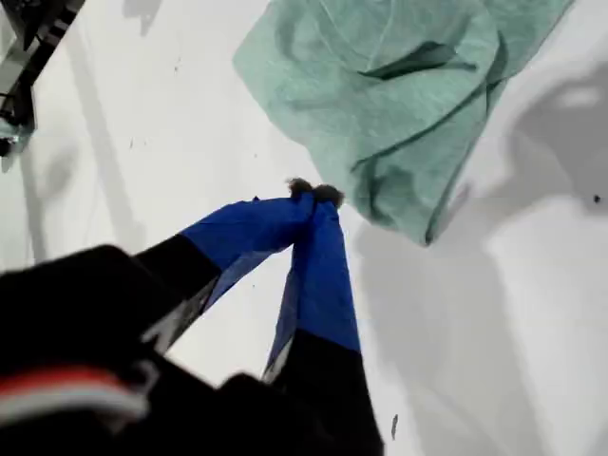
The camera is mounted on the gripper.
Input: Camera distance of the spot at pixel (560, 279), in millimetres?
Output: 207 mm
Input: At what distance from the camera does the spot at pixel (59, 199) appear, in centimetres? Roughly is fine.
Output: 47 cm
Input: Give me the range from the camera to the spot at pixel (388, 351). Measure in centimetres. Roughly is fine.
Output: 25 cm
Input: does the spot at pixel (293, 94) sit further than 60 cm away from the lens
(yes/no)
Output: No
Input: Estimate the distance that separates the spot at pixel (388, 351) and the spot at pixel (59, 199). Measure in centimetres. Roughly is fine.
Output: 38 cm
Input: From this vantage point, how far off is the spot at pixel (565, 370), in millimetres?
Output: 203 mm
